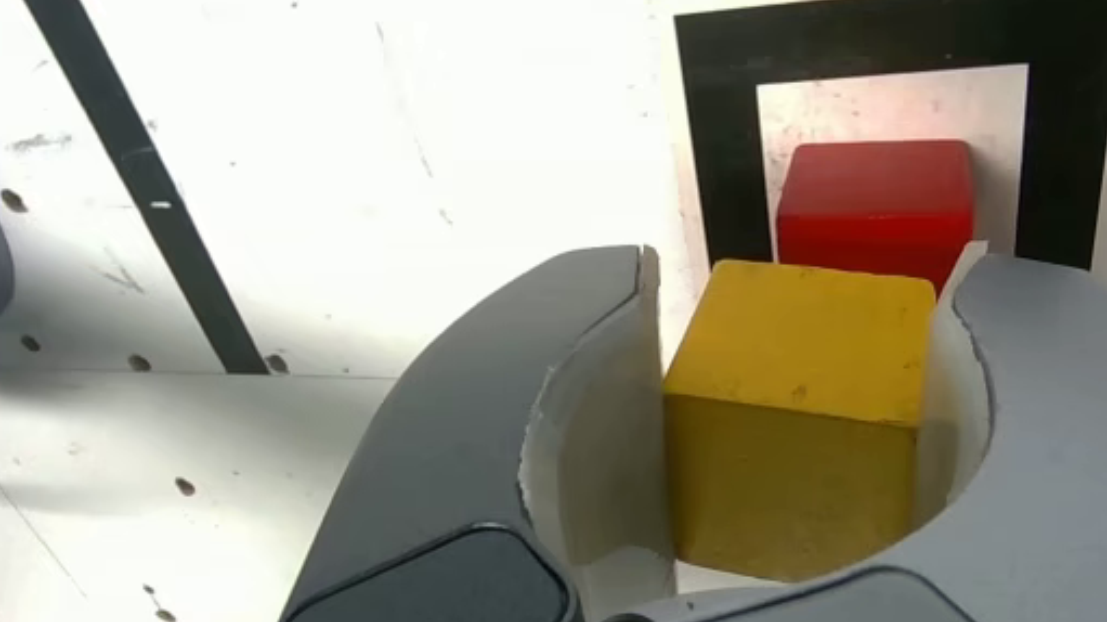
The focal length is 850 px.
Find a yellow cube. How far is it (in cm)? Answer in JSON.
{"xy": [793, 382], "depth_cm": 12.1}
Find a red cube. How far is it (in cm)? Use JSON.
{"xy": [865, 204], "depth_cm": 18.0}
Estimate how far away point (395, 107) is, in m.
0.232
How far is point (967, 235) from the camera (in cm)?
17.2
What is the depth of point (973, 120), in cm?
19.7
